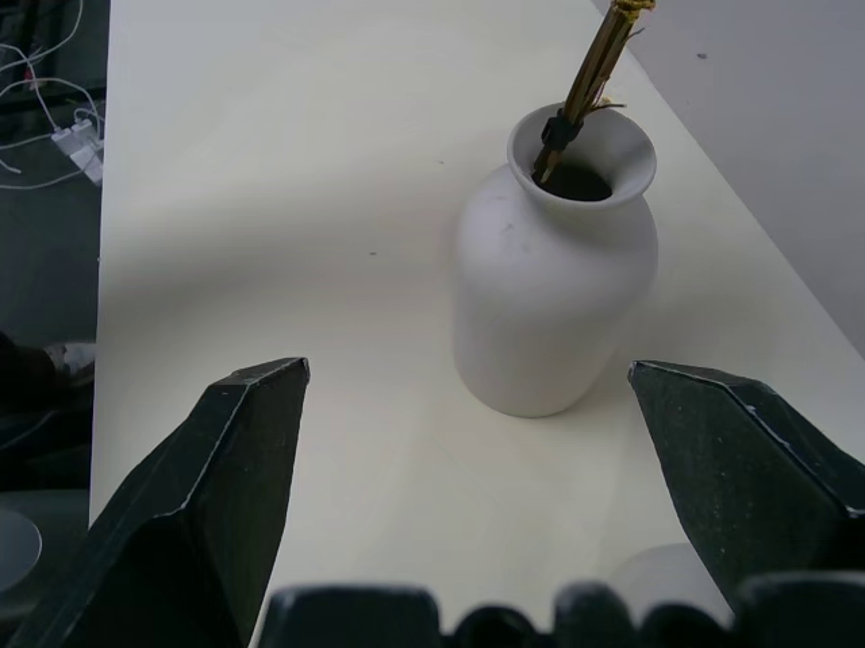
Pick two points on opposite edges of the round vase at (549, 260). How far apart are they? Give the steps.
Real span ≈ 7.8 cm
Edges: (456, 257), (658, 265)
Span in the image = √((658 − 456)² + (265 − 257)²) = 202 px
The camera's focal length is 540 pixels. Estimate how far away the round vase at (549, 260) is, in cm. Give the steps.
Depth = focal length × real span ÷ span in the image = 540 × 7.8 ÷ 202 = 20.9 cm
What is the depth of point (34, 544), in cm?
34.6
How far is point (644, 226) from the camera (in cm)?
19.6
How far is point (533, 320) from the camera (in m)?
0.206
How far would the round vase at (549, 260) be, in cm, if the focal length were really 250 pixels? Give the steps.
Depth = focal length × real span ÷ span in the image = 250 × 7.8 ÷ 202 = 9.7 cm
